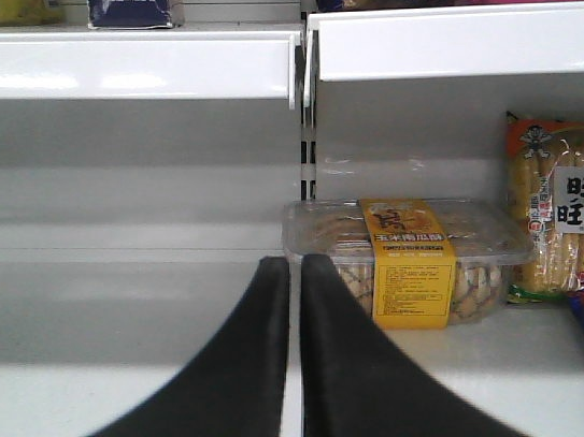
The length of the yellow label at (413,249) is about 14 centimeters.
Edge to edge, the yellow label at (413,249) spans 7 centimeters.
